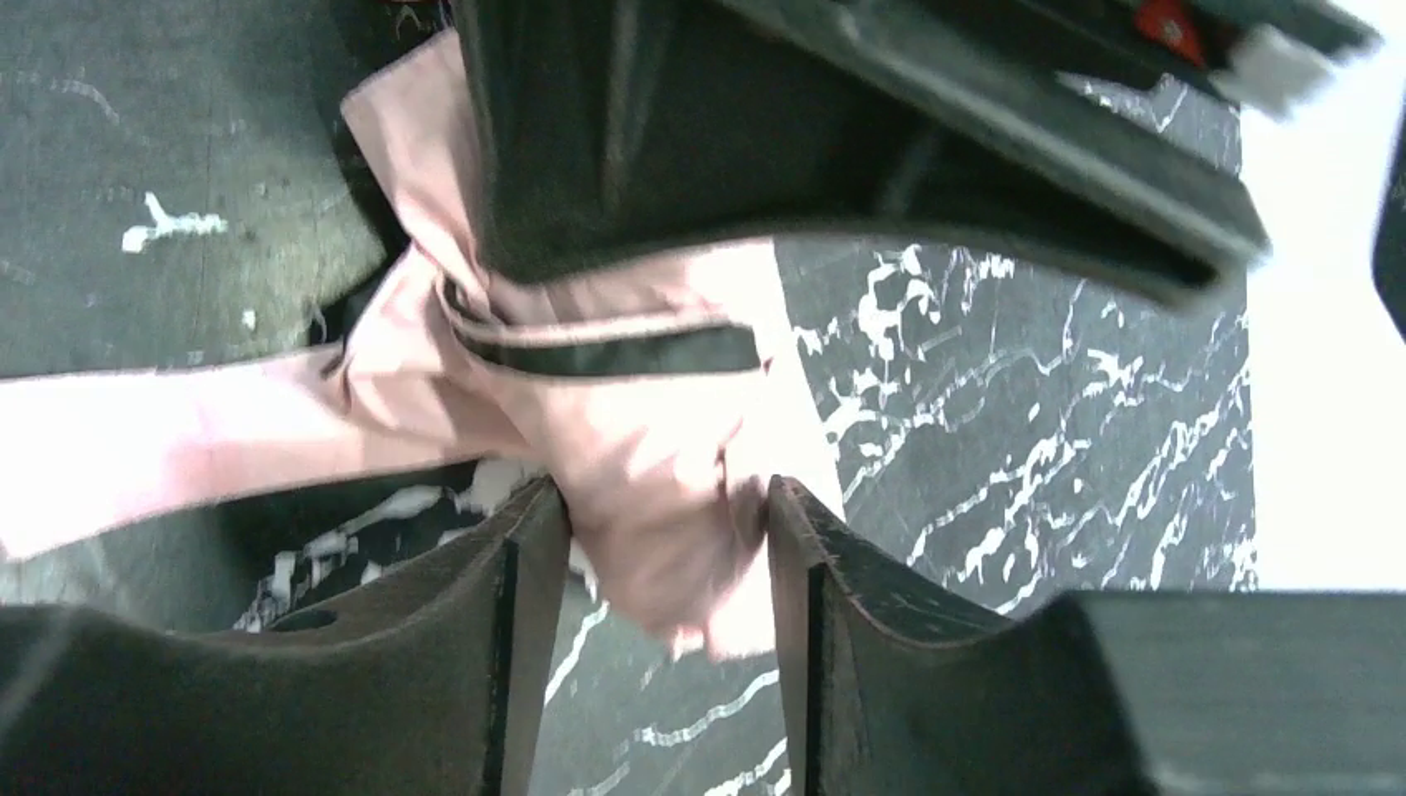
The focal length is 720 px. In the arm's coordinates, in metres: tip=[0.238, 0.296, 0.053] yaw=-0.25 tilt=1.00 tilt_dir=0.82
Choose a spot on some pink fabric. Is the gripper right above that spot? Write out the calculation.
Pink fabric: at (133, 446)
Where the gripper would land: (666, 490)
Gap right in the image ≈ -0.089 m
Gap up in the image ≈ 0.012 m
Image right, in the arm's axes = (cos(yaw), sin(yaw)) = (cos(-0.25), sin(-0.25)) = (0.969, -0.247)
Image up, in the arm's axes = (-sin(yaw), cos(yaw)) = (0.247, 0.969)
Move = gap right × image right + gap up × image up = -0.089 × (0.969, -0.247) + 0.012 × (0.247, 0.969) = (-0.083, 0.034) m
Goal = tip + move = (0.238, 0.296) + (-0.083, 0.034) = (0.155, 0.330) m
Length of the move = √((-0.083)² + 0.034²) = 0.090 m
Lined up (within 0.02 m)? 0.090 ≥ 0.02, so no
